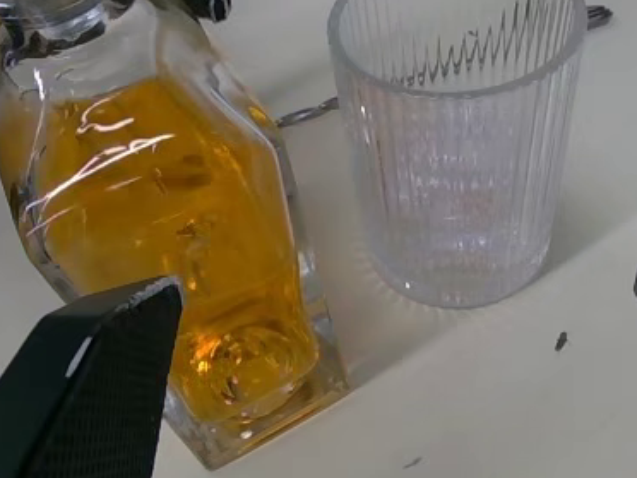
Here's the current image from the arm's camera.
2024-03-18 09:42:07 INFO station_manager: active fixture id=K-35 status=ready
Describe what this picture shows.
A clear bottle of amber liquid and a clear ribbed tumbler sit on a pale surface, with a dark gripper finger at the lower left and a thin wire behind them.
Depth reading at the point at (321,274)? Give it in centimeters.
24.6 cm
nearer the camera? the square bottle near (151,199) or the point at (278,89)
the square bottle near (151,199)
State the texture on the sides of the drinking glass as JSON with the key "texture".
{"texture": "vertical ribs"}
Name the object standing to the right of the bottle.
a clear ribbed glass
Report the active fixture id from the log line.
The active fixture id is K-35.
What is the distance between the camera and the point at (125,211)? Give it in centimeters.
13.7 cm
